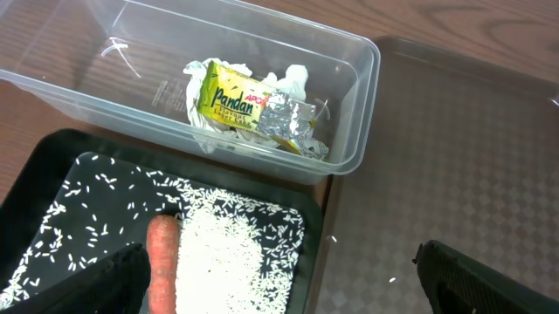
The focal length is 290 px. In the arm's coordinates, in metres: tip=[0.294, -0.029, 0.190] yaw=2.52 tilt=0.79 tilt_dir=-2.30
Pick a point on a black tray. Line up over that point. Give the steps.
Black tray: at (31, 195)
Spot straight below the gripper: (257, 256)
Gap right in the picture ~ -0.210 m
Gap up in the picture ~ 0.050 m
Picture right, in the arm's axes = (cos(yaw), sin(yaw)) = (cos(2.52), sin(2.52)) = (-0.813, 0.582)
Picture up, in the arm's axes = (-sin(yaw), cos(yaw)) = (-0.582, -0.813)
Move = gap right * picture right + gap up * picture up = -0.210 * (-0.813, 0.582) + 0.050 * (-0.582, -0.813) = (0.142, -0.163) m
Goal = tip + move = (0.294, -0.029) + (0.142, -0.163) = (0.436, -0.192) m
Length of the move = sqrt(0.142**2 + (-0.163)**2) = 0.216 m
Already lined up (within 0.02 m)? 0.216 >= 0.02, so no
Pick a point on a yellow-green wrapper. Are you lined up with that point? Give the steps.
Yellow-green wrapper: at (233, 94)
Spot straight below the gripper: (257, 256)
Gap right in the picture ~ -0.030 m
Gap up in the picture ~ 0.151 m
Picture right, in the arm's axes = (cos(yaw), sin(yaw)) = (cos(2.52), sin(2.52)) = (-0.813, 0.582)
Picture up, in the arm's axes = (-sin(yaw), cos(yaw)) = (-0.582, -0.813)
Move = gap right * picture right + gap up * picture up = -0.030 * (-0.813, 0.582) + 0.151 * (-0.582, -0.813) = (-0.063, -0.140) m
Goal = tip + move = (0.294, -0.029) + (-0.063, -0.140) = (0.231, -0.169) m
Length of the move = sqrt((-0.063)**2 + (-0.140)**2) = 0.154 m
Lined up (within 0.02 m)? 0.154 >= 0.02, so no
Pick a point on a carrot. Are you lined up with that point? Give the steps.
Carrot: at (163, 226)
Spot straight below the gripper: (257, 256)
Gap right in the picture ~ -0.086 m
Gap up in the picture ~ 0.024 m
Picture right, in the arm's axes = (cos(yaw), sin(yaw)) = (cos(2.52), sin(2.52)) = (-0.813, 0.582)
Picture up, in the arm's axes = (-sin(yaw), cos(yaw)) = (-0.582, -0.813)
Move = gap right * picture right + gap up * picture up = -0.086 * (-0.813, 0.582) + 0.024 * (-0.582, -0.813) = (0.056, -0.070) m
Goal = tip + move = (0.294, -0.029) + (0.056, -0.070) = (0.350, -0.099) m
Length of the move = sqrt(0.056**2 + (-0.070)**2) = 0.090 m
Lined up (within 0.02 m)? 0.090 >= 0.02, so no
